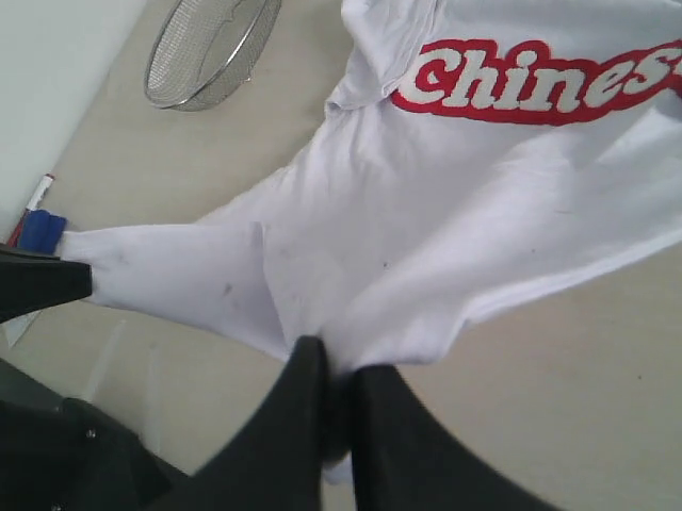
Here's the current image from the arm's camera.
So how far away from us is point (577, 473) in this picture?
Point (577, 473) sits about 315mm away.
Estimate the distance between the camera and point (458, 417).
That's 365mm.
What depth would a depth sensor at the camera report for point (166, 334)?
The depth is 566mm.
Find the distance between point (618, 374) and the camera.
Its depth is about 326mm.
Check whether point (207, 144) lies at a greater depth than point (193, 21).
No.
